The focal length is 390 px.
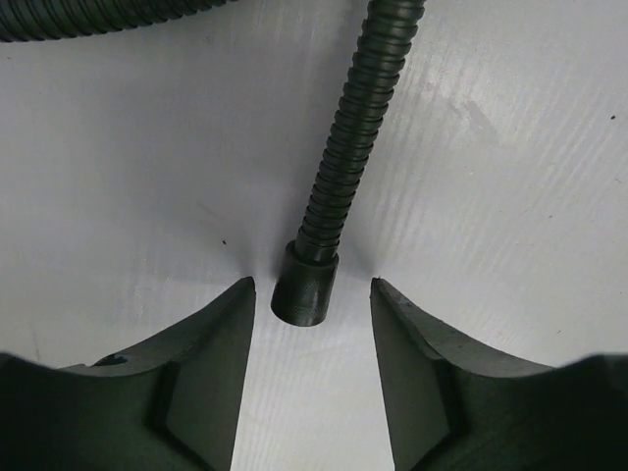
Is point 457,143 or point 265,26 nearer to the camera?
point 265,26

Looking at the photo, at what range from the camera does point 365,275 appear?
0.156 metres

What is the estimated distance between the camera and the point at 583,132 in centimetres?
13.1

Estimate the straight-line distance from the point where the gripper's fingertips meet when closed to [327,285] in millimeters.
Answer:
12

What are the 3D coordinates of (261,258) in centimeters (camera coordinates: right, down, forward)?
(-2.1, 0.7, 14.9)

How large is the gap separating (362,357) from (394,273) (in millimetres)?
49

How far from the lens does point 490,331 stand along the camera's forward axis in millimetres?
178

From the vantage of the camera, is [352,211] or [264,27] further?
[352,211]

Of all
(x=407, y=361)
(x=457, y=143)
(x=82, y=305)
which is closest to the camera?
(x=407, y=361)

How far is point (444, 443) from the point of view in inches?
2.70

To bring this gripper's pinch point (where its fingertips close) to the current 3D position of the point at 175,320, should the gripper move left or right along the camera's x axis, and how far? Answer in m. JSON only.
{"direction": "left", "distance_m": 0.058}

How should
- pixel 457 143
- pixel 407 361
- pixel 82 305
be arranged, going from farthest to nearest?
pixel 82 305 > pixel 457 143 > pixel 407 361

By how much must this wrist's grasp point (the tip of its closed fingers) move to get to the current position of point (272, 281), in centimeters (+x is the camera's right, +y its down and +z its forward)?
(-1.6, -0.1, 0.6)

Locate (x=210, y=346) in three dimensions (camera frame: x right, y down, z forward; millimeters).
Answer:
(-25, 25, 92)

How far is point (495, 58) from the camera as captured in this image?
0.384ft

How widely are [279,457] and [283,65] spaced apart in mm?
207

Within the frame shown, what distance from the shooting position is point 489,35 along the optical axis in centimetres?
11.4

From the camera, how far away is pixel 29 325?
15.9cm

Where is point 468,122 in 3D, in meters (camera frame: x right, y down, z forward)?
(0.051, -0.040, 0.127)

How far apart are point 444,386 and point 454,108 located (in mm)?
91

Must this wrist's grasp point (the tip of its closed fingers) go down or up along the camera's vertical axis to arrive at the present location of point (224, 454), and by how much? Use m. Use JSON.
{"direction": "down", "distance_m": 0.042}

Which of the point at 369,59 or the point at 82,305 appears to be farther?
the point at 82,305

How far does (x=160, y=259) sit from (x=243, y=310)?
4.2 centimetres

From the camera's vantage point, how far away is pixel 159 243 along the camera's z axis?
0.471 ft

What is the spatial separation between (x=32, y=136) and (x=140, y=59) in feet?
0.146

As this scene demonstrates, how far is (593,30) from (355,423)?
197mm

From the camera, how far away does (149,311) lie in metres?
0.159
